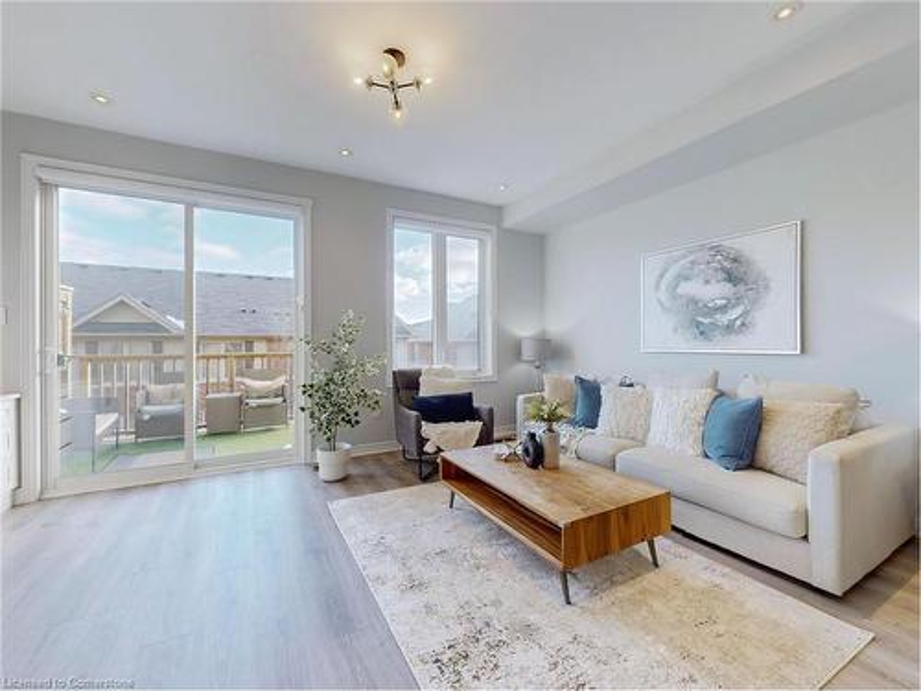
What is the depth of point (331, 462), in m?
3.436
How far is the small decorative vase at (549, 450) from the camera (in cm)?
242.4
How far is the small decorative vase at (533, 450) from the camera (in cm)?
243.4
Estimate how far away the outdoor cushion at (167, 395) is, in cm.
349.4
